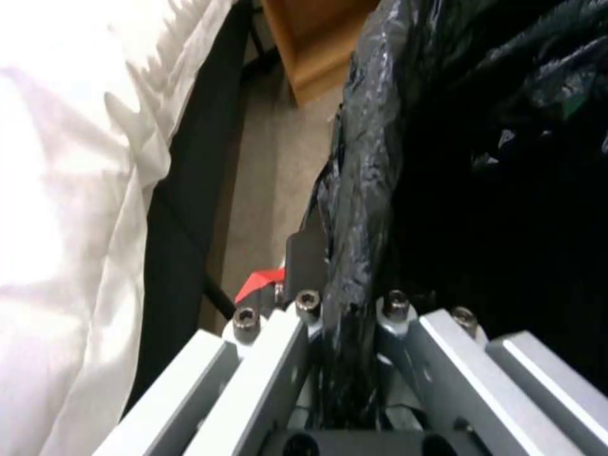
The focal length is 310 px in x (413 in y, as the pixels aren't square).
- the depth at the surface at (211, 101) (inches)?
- Roughly 25.8 inches.
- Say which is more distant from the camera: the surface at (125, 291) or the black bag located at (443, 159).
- The surface at (125, 291).
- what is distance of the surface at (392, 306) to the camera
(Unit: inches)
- Roughly 3.7 inches.
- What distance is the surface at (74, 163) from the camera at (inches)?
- Roughly 9.3 inches.
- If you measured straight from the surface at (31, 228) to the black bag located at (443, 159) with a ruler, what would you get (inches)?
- Roughly 10.0 inches.
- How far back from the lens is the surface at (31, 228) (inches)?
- Roughly 7.6 inches.
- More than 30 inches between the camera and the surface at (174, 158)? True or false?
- False.
